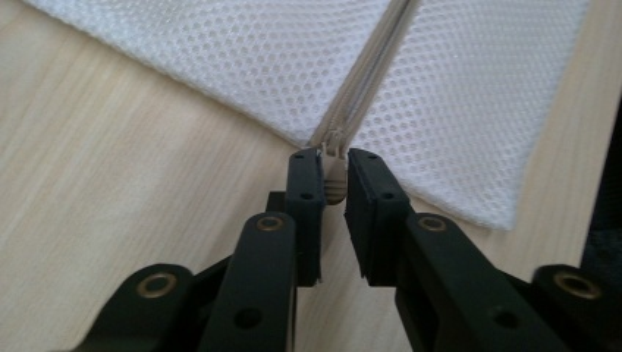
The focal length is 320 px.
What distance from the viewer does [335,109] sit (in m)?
0.126

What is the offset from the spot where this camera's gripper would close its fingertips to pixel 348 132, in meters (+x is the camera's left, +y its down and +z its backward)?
(-0.004, -0.019, -0.010)

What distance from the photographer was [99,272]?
0.110 meters

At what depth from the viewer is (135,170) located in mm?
119

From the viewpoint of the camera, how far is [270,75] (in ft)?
0.431

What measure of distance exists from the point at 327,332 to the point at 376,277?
46 millimetres

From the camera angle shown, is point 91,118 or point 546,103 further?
point 546,103

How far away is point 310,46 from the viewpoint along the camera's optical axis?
0.137 meters

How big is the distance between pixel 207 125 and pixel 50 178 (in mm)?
59

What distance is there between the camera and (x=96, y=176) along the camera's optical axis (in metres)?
0.117

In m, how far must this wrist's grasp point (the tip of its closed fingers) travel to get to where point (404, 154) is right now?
0.033

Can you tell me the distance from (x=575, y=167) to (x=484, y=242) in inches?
2.20

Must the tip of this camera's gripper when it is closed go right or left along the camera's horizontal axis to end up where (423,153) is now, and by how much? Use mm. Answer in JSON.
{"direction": "right", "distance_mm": 37}

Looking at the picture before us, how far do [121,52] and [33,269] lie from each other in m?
0.086

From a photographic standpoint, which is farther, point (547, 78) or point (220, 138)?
point (547, 78)

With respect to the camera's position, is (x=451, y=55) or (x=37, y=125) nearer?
(x=37, y=125)

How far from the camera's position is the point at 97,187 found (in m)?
0.116

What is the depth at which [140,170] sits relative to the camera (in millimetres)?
119

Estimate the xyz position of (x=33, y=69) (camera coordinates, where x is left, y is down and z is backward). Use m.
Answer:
(0.108, -0.041, -0.123)

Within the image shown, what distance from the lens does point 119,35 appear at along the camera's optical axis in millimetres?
128

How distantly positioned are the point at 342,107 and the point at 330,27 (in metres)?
0.042

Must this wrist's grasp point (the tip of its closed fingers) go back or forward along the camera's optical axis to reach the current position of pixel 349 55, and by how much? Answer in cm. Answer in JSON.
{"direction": "forward", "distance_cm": 2.6}

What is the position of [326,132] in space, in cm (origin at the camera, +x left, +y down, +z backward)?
(-0.6, -1.7, -12.1)

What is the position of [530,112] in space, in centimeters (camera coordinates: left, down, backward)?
(-9.8, -2.9, -14.1)

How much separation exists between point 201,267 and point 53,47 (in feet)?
0.346
